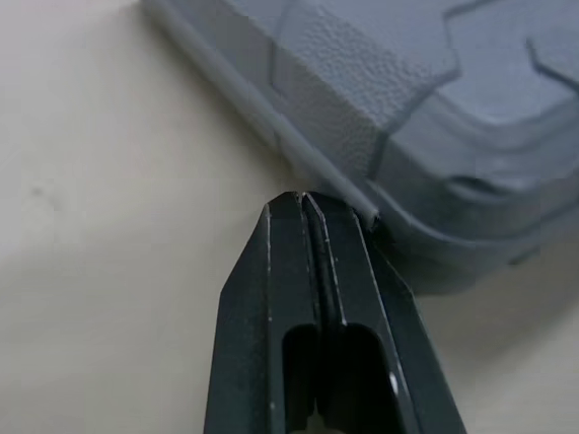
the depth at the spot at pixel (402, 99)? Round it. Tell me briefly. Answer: Depth: 6 cm.
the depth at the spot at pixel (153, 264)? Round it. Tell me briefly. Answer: Depth: 10 cm.
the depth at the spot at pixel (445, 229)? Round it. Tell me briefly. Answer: Depth: 6 cm.
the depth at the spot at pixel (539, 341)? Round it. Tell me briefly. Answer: Depth: 8 cm.
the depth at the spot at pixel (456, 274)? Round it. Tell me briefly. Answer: Depth: 8 cm.
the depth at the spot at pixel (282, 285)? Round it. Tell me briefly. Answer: Depth: 6 cm.
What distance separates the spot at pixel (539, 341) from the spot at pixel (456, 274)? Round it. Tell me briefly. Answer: ~3 cm
